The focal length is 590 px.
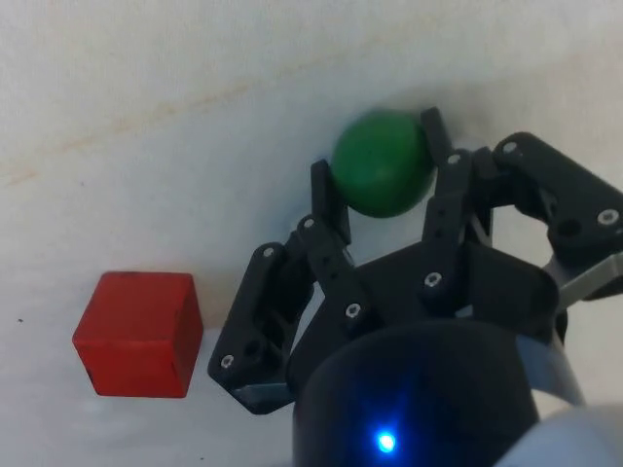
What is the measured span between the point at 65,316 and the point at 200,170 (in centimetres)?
14.6

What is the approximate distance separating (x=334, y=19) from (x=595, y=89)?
11.0 centimetres

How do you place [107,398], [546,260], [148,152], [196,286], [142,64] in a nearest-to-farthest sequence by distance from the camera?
[142,64]
[148,152]
[546,260]
[196,286]
[107,398]

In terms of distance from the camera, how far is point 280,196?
288 mm

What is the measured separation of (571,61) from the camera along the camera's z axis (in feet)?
0.770

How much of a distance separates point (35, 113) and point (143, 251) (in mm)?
88

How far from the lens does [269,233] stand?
0.998 ft

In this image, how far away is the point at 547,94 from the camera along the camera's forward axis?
0.803 ft

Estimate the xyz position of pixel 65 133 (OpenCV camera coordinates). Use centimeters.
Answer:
(-11.3, -5.0, 27.2)

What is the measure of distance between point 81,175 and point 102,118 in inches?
1.44

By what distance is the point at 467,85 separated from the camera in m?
0.244

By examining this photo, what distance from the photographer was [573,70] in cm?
23.7

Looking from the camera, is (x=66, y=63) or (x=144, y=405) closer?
(x=66, y=63)

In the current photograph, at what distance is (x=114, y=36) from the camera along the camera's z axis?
239 millimetres

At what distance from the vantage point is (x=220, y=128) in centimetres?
26.5

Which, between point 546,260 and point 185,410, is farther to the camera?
point 185,410

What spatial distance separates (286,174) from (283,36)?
2.61 inches

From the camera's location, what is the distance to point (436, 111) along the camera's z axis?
9.23 inches

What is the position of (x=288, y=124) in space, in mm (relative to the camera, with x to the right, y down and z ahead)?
(-11, -53, 261)

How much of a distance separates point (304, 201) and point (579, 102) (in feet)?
0.419

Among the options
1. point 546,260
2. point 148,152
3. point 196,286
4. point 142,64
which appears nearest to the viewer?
point 142,64

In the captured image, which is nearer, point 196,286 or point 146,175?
point 146,175

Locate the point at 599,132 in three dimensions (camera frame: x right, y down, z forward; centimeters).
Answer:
(12.2, -4.8, 25.5)
